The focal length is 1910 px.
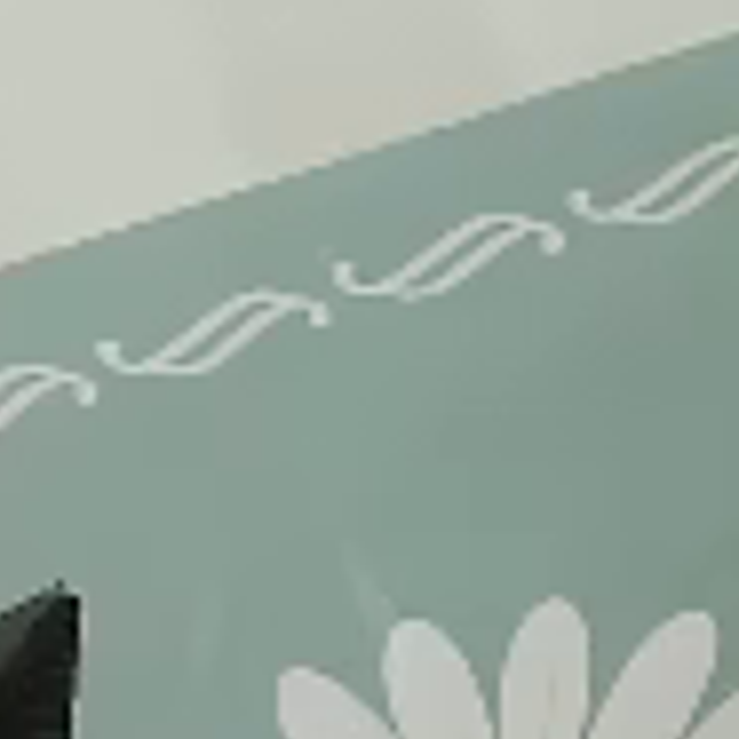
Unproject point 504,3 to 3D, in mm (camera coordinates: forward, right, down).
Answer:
(259, 18, -50)

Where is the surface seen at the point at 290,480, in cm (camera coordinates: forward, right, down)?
(28.1, -1.2, 1.6)

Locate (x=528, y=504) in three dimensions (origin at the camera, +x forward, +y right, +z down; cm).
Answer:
(28.4, 2.4, 2.0)

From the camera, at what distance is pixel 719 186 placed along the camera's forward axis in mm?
269

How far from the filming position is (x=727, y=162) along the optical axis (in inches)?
10.54

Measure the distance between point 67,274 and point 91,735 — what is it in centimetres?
7.3

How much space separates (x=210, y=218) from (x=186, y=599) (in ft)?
0.193

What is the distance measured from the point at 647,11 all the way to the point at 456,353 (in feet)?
0.182

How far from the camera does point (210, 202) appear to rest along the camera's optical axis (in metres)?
0.267

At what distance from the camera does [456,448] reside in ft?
0.921

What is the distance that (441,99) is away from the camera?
0.263 meters

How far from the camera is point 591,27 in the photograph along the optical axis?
0.261 meters

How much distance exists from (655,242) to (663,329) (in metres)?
0.013

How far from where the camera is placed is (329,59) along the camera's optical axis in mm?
261

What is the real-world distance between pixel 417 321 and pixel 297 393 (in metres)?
0.020

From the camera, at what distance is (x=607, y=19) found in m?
0.261

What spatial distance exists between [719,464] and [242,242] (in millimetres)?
78

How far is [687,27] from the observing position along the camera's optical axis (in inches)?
10.28
